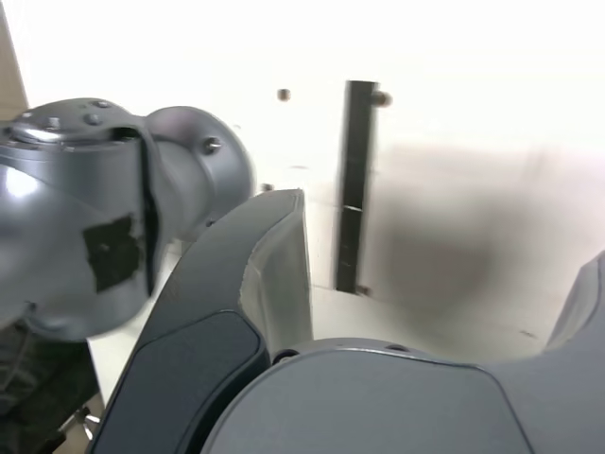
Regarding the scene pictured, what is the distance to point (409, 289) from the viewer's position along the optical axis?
0.263 meters

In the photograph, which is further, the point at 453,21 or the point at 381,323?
the point at 381,323

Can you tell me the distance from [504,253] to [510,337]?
0.065 meters

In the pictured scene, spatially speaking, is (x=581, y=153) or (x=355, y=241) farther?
(x=355, y=241)

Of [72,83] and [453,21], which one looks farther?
[72,83]

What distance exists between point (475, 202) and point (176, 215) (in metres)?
0.184

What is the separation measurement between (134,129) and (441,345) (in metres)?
0.248

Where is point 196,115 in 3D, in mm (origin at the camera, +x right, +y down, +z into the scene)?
(-71, -77, 254)

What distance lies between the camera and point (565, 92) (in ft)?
0.621

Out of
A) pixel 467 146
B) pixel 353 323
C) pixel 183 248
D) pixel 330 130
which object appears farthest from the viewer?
pixel 183 248

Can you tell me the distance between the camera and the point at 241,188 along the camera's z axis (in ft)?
0.865

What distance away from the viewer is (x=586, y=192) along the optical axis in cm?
20.4

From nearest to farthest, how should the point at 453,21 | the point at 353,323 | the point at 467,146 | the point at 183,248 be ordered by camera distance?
the point at 453,21 < the point at 467,146 < the point at 353,323 < the point at 183,248

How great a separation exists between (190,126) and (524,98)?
20.3 centimetres

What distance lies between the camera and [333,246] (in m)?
0.270

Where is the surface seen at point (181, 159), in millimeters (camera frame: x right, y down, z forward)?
(-78, -45, 242)

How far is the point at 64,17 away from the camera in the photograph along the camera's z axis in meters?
0.271

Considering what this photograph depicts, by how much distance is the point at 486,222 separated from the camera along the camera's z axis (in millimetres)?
228

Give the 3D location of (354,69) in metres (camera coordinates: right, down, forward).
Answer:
(0.032, -0.094, 0.219)

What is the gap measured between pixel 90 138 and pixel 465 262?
0.742 ft

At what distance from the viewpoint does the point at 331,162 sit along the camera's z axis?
24.6cm

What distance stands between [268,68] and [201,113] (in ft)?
0.187

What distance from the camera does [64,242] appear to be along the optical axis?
170mm
